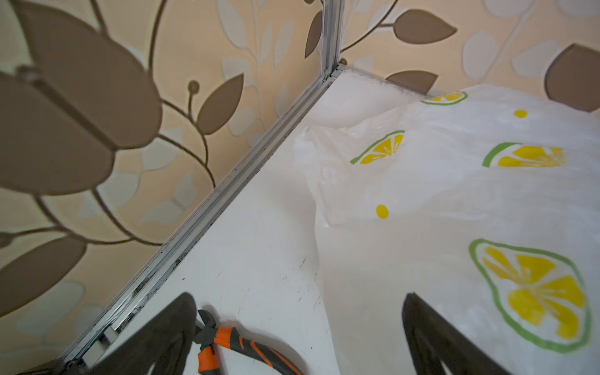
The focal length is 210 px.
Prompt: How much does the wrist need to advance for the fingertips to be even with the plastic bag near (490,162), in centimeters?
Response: 13.9

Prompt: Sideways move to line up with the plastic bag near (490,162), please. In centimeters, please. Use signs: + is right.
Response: +19.9

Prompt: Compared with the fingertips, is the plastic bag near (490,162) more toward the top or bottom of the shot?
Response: top

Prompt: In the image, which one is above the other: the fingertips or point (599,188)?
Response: point (599,188)

